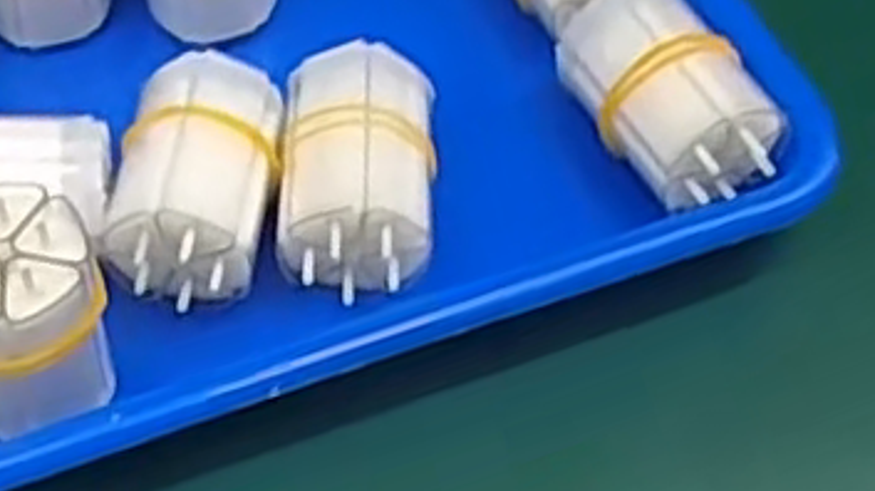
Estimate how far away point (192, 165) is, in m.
0.359
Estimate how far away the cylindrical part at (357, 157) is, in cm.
38.3
